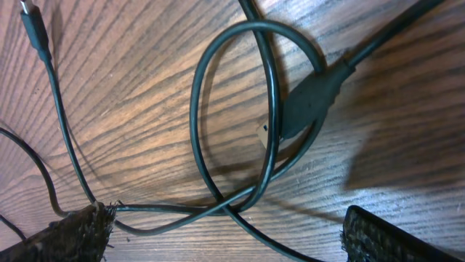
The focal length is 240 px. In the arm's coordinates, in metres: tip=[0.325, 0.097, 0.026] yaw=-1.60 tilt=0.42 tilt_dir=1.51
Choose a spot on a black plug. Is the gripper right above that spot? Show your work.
Black plug: pixel (31, 15)
Going straight down, the gripper lands at: (258, 170)
Gap right in the picture ≈ -0.137 m
Gap up in the picture ≈ 0.076 m
Picture right, in the arm's axes = (cos(yaw), sin(yaw)) = (cos(-1.60), sin(-1.60)) = (-0.029, -1.000)
Picture up, in the arm's axes = (-sin(yaw), cos(yaw)) = (1.000, -0.029)
Move = gap right × picture right + gap up × picture up = -0.137 × (-0.029, -1.000) + 0.076 × (1.000, -0.029) = (0.080, 0.135) m
Goal = tip + move = (0.325, 0.097) + (0.080, 0.135) = (0.405, 0.232) m
Distance to move = √(0.080² + 0.135²) = 0.157 m
Lined up (within 0.02 m)? 0.157 ≥ 0.02, so no
